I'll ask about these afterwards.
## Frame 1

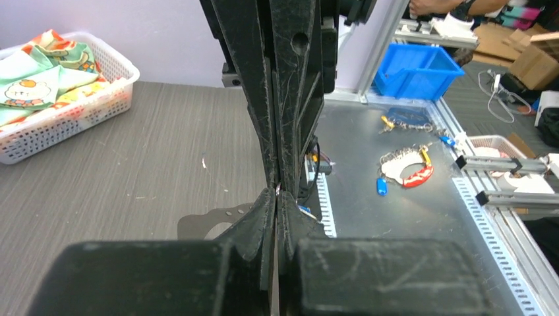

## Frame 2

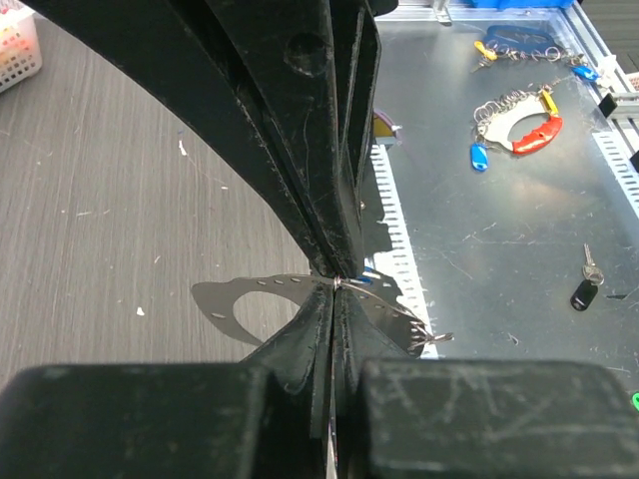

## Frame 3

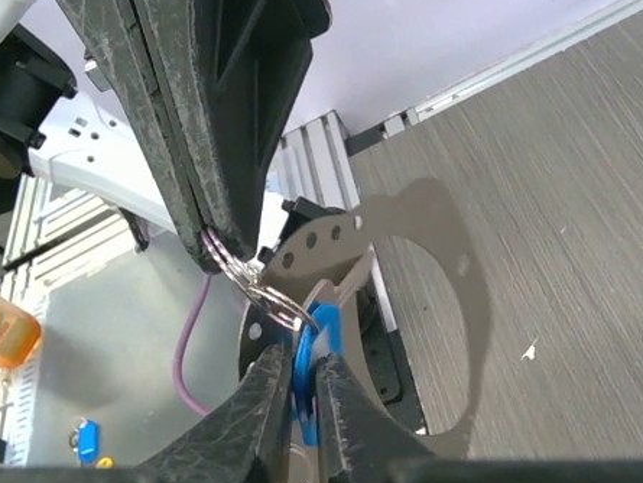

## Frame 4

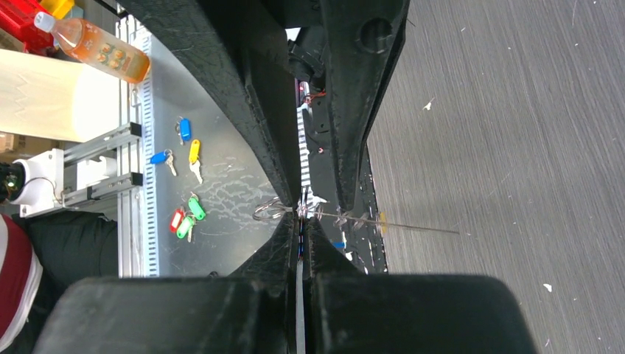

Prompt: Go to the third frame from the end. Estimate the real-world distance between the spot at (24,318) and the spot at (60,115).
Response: ~29.8 centimetres

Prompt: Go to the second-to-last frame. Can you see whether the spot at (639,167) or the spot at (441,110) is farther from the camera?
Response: The farther one is the spot at (441,110).

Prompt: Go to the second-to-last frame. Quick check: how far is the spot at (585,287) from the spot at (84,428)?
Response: They're about 53.5 centimetres apart.

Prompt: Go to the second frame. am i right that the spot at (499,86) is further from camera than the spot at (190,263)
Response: yes

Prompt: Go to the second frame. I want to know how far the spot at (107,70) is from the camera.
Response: 66.0 centimetres.

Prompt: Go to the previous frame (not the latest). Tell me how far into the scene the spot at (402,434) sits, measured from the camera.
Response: 9.2 centimetres from the camera.

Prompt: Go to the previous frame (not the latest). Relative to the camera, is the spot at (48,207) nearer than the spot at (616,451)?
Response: no

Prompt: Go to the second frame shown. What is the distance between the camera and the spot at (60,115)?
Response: I'd say 61.2 centimetres.

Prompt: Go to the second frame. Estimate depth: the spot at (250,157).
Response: It's 10.4 centimetres away.

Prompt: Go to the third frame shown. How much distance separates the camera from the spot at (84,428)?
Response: It's roughly 67.5 centimetres from the lens.

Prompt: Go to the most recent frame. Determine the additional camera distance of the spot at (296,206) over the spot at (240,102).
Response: Around 4.0 centimetres, I think.

